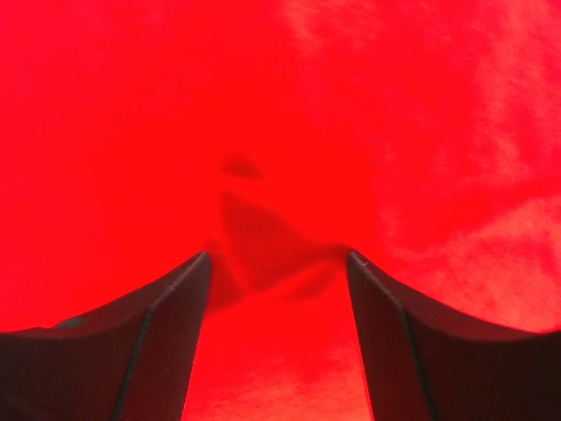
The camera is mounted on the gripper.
Which sits further from the lens, the spot at pixel (258, 67) or the spot at pixel (54, 317)?
Answer:
spot at pixel (54, 317)
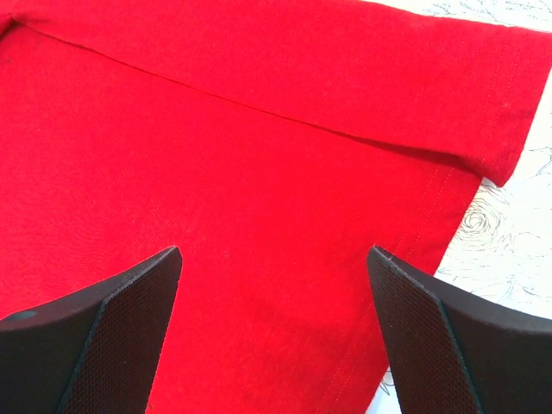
Which sits further from the lens, the spot at pixel (315, 161) or the spot at pixel (461, 382)?
Answer:
spot at pixel (315, 161)
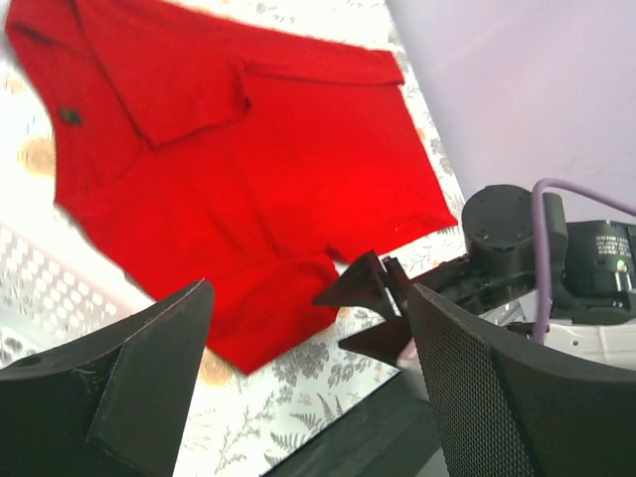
Which sits further from the lens, the spot at pixel (476, 47) or the spot at pixel (613, 139)?
Answer:
spot at pixel (476, 47)
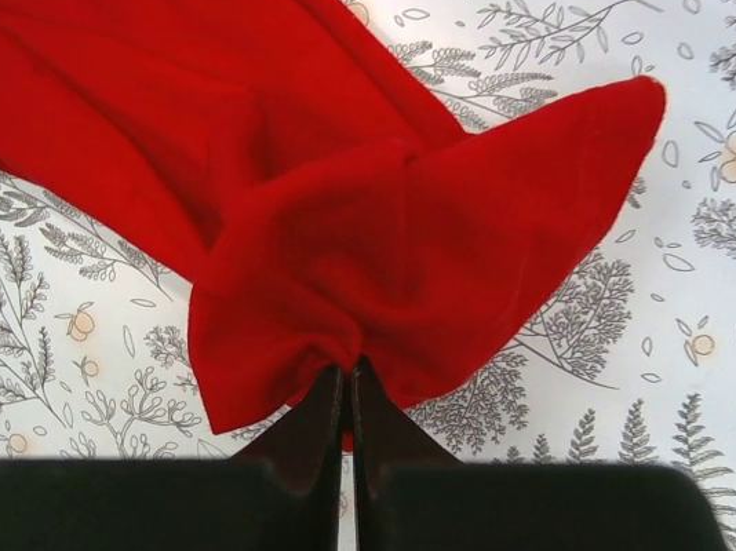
Which sits further from the lens, the spot at pixel (688, 391) or the spot at pixel (54, 398)?
Answer:
spot at pixel (54, 398)
